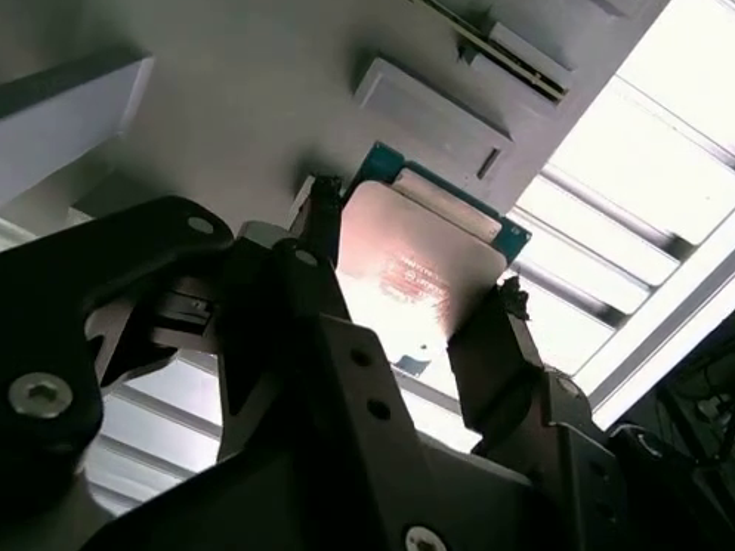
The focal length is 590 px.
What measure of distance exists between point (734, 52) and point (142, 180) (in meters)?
0.222

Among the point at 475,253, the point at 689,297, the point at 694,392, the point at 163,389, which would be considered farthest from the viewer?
the point at 694,392

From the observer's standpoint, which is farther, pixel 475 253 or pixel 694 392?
pixel 694 392

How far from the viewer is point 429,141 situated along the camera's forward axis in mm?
211

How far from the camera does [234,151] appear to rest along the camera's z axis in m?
0.225

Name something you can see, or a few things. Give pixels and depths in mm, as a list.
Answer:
- cpu (402, 272): 145 mm

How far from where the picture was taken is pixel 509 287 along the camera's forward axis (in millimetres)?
146

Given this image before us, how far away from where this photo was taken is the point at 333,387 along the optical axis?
0.077m

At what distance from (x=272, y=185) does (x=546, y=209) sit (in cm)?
11.0

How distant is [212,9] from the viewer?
20.2cm

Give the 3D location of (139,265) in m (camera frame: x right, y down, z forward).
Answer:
(-0.035, -0.002, 0.091)

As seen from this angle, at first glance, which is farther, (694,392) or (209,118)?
(694,392)

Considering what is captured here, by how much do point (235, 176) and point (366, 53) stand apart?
0.221 ft

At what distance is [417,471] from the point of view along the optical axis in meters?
0.071

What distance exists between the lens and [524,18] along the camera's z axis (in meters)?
0.199

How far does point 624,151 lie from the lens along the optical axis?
22.6 centimetres

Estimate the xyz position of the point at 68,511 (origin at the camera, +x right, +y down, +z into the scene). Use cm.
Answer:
(-3.3, 2.6, 6.3)

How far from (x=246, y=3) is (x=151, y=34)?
3.6 centimetres
